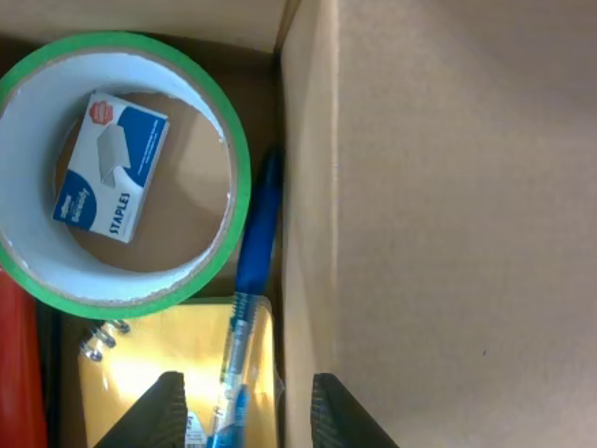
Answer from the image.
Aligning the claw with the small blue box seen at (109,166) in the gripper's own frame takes 5.5 centimetres to the left and 2.2 centimetres up.
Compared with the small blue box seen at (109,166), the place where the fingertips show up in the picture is lower.
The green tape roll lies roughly 10.3 centimetres from the fingertips.
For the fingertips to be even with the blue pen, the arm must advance 7.4 centimetres.
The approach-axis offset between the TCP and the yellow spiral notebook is 6.4 centimetres.
